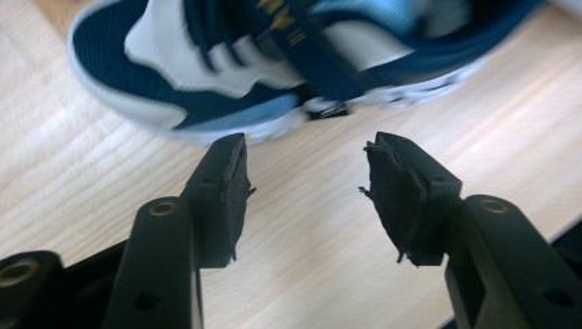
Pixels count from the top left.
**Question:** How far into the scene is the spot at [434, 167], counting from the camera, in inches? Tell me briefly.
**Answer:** In camera coordinates, the spot at [434, 167] has a depth of 3.2in.

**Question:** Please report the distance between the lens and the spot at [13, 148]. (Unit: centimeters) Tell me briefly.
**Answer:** Relative to the camera, the spot at [13, 148] sits at a depth of 18.3cm.

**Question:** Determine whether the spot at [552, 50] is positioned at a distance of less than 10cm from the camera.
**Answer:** no

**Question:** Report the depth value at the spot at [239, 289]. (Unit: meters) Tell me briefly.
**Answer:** The estimated depth of the spot at [239, 289] from the camera is 0.191m.

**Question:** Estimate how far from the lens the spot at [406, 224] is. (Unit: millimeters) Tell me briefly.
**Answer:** The z-distance from the camera to the spot at [406, 224] is 85mm.

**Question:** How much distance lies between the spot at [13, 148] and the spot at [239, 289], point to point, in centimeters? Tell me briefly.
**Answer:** Between the spot at [13, 148] and the spot at [239, 289], the distance is 16.6cm.

